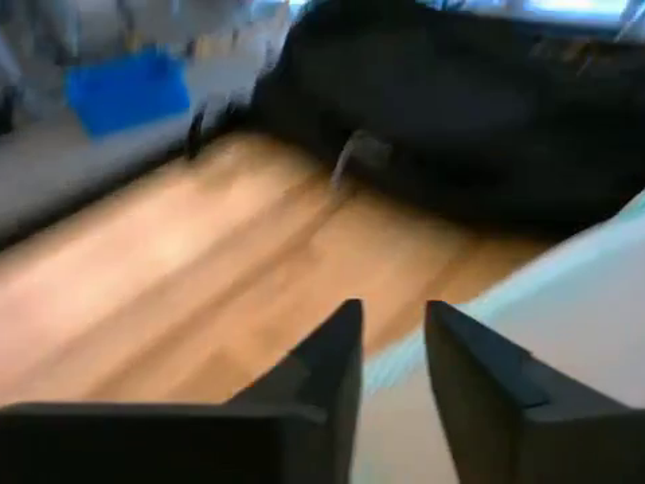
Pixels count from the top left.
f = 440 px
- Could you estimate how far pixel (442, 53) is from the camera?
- Around 0.487 m.
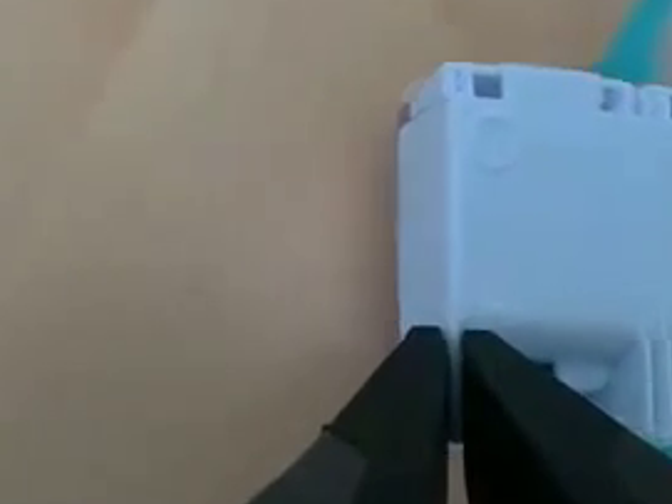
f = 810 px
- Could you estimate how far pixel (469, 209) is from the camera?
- Around 0.109 m.
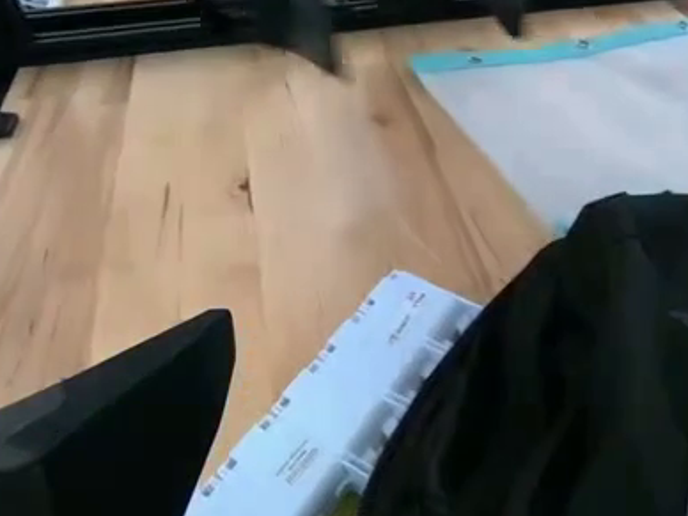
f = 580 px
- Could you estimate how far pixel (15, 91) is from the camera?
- Around 0.489 m.
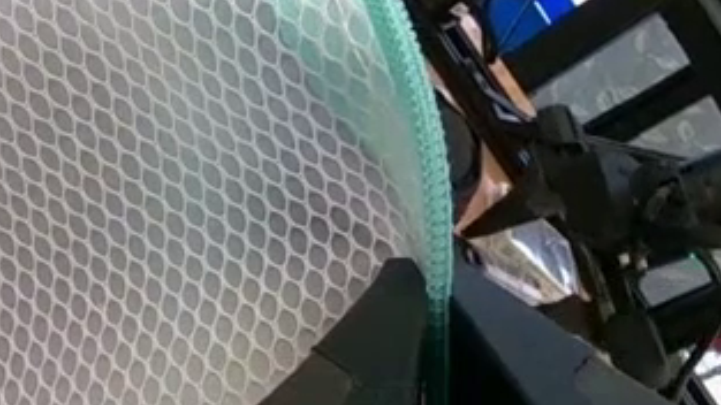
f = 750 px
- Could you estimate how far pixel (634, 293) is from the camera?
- Around 0.447 m.
